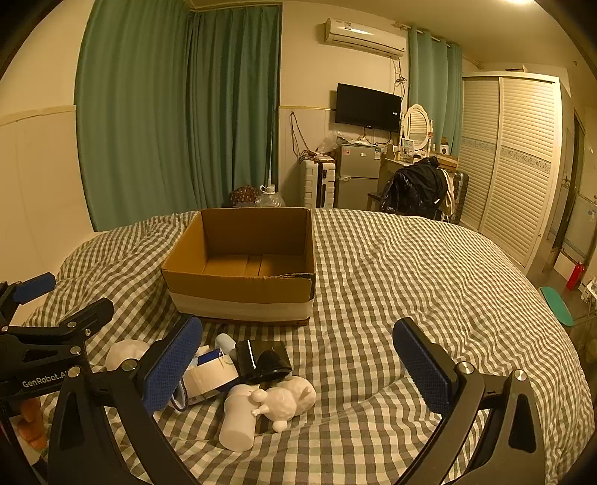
Given the white figurine seen at (286, 401) and the black case seen at (263, 358), return the one closer to the camera.
Answer:
white figurine
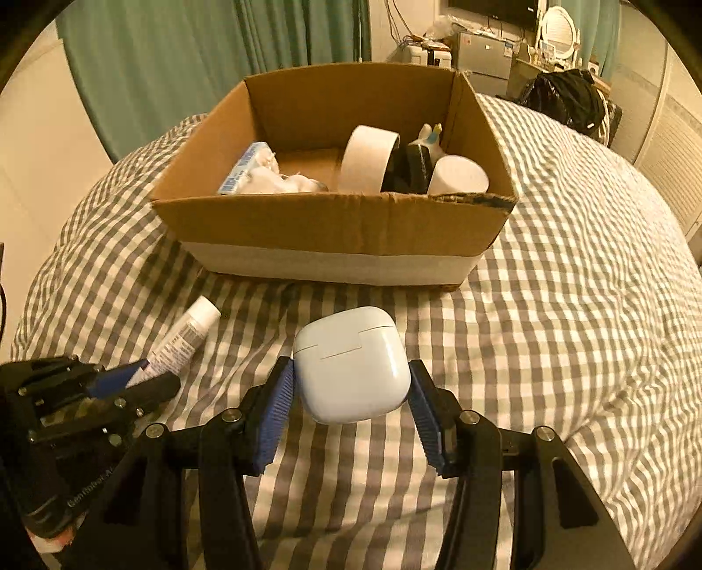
Given the tissue pack seen at (243, 171) and the white earbud case seen at (351, 364), return the one closer to the camera.
Answer:
white earbud case
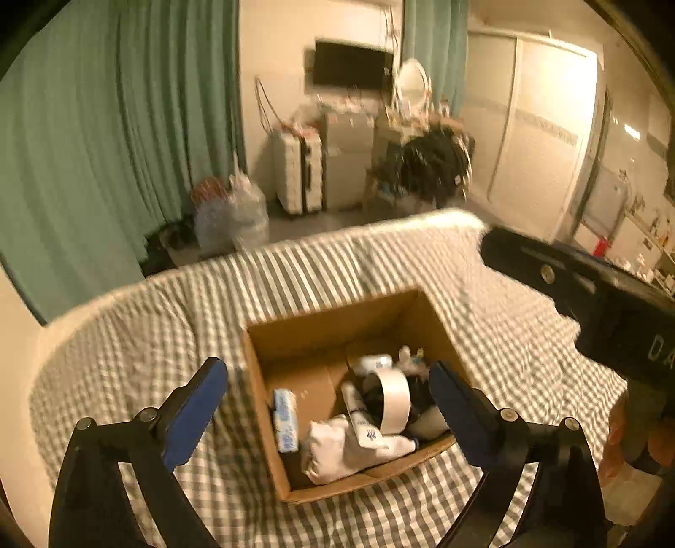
Given the spot at (153, 260) and the open cardboard box seen at (329, 325), return the one closer to the camera.
Answer:
open cardboard box seen at (329, 325)
